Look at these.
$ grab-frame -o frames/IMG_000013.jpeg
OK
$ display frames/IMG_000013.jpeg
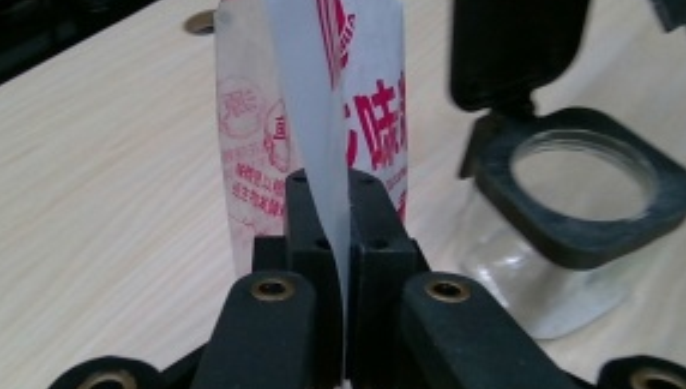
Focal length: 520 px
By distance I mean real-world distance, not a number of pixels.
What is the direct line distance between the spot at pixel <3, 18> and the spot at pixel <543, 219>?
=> about 2.103 m
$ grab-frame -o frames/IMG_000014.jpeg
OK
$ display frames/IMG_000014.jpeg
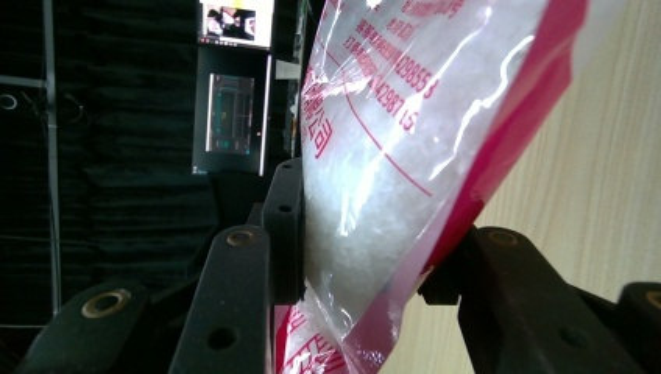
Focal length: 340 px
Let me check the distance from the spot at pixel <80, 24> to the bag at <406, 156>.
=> about 3.758 m
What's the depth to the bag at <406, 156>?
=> about 0.066 m
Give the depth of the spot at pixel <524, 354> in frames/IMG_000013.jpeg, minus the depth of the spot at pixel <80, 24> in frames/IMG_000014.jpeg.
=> -2.775 m
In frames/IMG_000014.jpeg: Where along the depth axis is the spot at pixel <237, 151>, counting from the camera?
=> about 2.192 m
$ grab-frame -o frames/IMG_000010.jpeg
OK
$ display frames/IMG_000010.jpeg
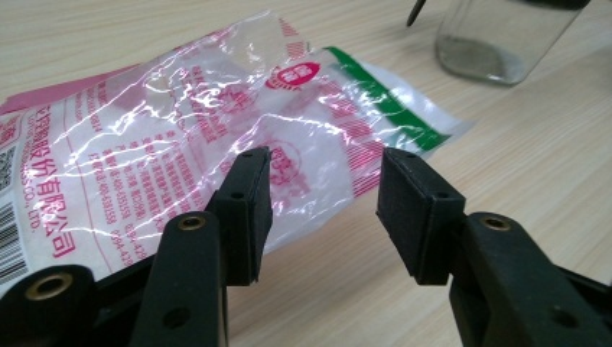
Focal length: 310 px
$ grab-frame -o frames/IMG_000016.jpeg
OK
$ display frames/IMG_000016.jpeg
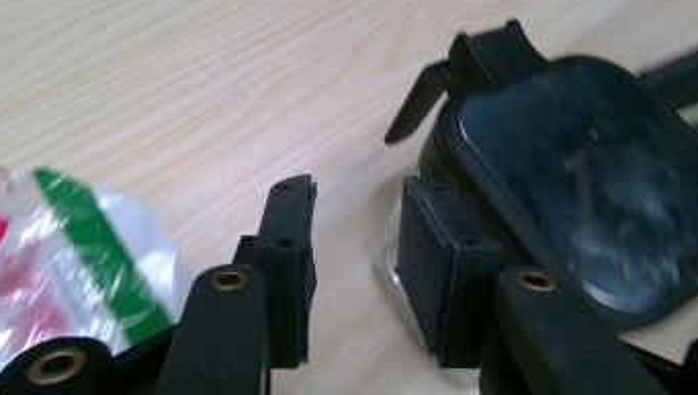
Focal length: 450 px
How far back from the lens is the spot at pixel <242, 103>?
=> about 0.224 m
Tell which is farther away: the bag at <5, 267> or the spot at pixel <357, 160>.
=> the spot at pixel <357, 160>
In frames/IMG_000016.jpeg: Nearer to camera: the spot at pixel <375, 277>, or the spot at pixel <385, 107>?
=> the spot at pixel <375, 277>
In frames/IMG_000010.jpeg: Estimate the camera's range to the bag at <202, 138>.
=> about 0.138 m
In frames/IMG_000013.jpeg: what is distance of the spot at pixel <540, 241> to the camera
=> about 0.220 m
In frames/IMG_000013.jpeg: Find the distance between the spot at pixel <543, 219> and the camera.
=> about 0.220 m
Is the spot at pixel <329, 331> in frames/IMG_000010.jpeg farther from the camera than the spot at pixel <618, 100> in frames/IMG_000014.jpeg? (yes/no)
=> no
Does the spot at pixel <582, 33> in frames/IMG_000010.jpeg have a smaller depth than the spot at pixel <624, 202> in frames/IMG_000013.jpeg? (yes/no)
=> no
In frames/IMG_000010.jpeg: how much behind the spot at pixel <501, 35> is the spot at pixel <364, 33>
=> about 0.052 m
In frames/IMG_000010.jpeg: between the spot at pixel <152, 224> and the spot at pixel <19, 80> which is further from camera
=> the spot at pixel <19, 80>
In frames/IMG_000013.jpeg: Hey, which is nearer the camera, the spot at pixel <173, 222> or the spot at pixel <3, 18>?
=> the spot at pixel <173, 222>
